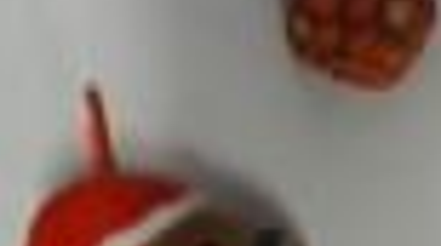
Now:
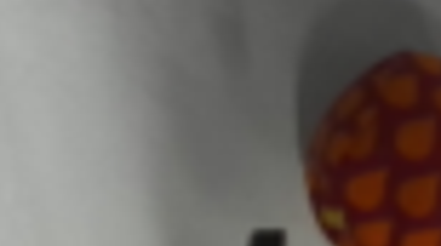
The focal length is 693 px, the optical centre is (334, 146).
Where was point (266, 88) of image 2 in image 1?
out of view
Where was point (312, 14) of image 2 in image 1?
out of view
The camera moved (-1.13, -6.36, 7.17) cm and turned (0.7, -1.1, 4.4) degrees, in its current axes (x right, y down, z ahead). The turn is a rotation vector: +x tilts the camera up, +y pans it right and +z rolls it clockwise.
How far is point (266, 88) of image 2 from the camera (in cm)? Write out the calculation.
In image 1: out of view, so can't triangulate
Depth ≈ 23.5 cm
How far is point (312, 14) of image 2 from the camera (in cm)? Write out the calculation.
In image 1: out of view, so can't triangulate
Depth ≈ 23.1 cm
